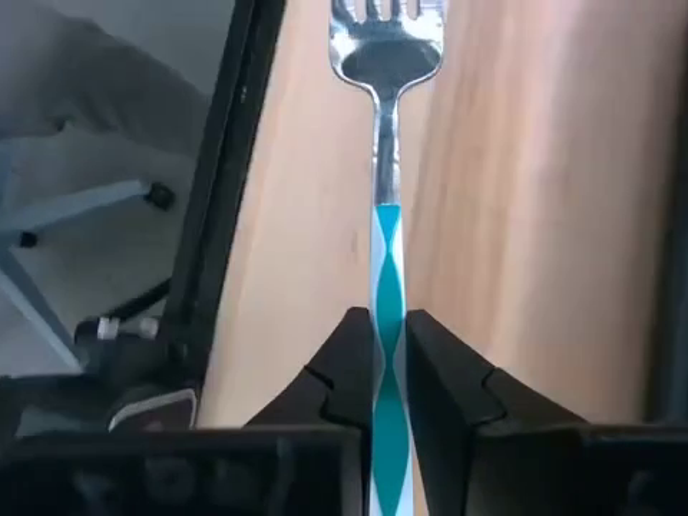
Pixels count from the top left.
The z-distance from the camera to pixel <509, 30> is 6.4 inches.
The distance from the camera to pixel <257, 171> is 6.6 inches.
The depth of pixel <274, 324> is 6.4 inches.
